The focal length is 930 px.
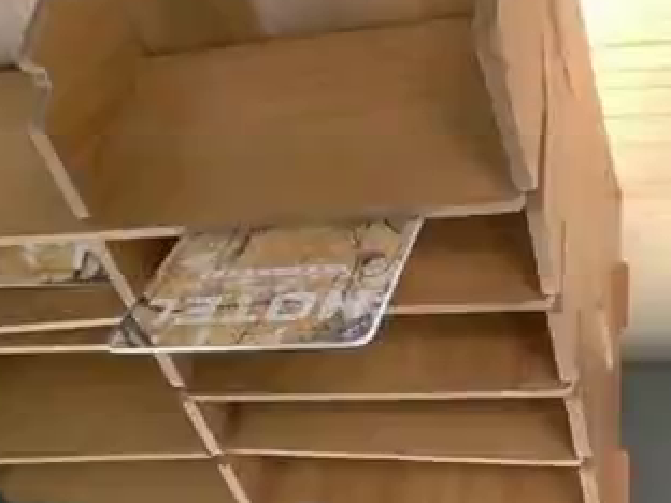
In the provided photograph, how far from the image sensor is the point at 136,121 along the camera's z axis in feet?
0.770

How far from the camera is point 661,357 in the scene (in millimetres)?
424

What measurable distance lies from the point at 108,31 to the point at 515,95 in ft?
0.354

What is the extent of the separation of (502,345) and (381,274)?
57 millimetres

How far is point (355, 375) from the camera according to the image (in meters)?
0.235

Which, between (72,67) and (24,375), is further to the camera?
(24,375)

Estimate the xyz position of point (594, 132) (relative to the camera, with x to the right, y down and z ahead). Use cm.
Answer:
(7.4, -3.4, 26.2)

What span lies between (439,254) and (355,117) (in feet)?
0.117

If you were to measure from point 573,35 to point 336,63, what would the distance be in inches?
2.43

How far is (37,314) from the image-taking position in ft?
0.825

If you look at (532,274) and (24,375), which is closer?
(532,274)

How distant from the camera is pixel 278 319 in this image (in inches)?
6.96

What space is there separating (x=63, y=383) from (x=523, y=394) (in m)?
0.157

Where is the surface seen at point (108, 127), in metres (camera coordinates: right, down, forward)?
(-0.052, -0.028, 0.231)

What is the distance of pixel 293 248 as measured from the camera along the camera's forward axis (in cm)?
19.6

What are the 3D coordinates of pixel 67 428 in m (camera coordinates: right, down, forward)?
(-0.081, 0.055, 0.292)

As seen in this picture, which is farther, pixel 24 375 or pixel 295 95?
pixel 24 375

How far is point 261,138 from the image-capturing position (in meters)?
0.217

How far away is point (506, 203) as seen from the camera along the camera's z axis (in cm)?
18.3

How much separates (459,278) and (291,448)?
0.261 feet

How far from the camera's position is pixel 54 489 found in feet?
1.023
